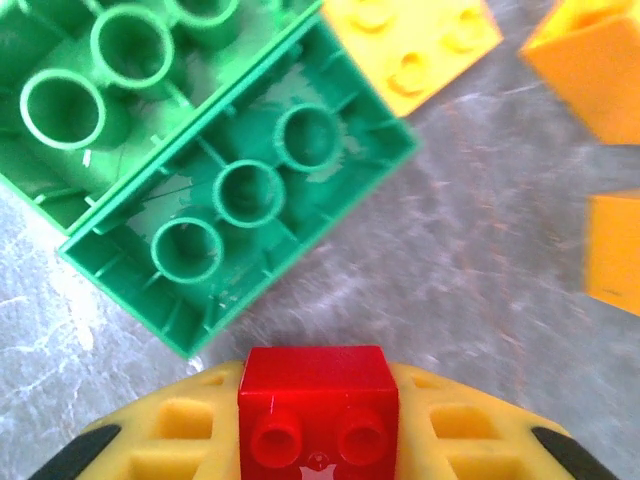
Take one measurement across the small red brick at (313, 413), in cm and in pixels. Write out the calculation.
Actual size ≈ 2.8 cm
Opposite edges: (239, 413), (398, 413)
Size in the image = 398 − 239 = 159 px
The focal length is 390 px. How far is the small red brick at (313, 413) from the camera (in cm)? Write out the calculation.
Depth = focal length × actual size ÷ size in the image = 390 × 2.8 ÷ 159 = 6.9 cm
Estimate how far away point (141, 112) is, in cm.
8.3
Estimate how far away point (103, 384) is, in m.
0.10
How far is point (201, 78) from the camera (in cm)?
8.7
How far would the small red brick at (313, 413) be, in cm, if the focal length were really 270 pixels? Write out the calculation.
Depth = focal length × actual size ÷ size in the image = 270 × 2.8 ÷ 159 = 4.8 cm
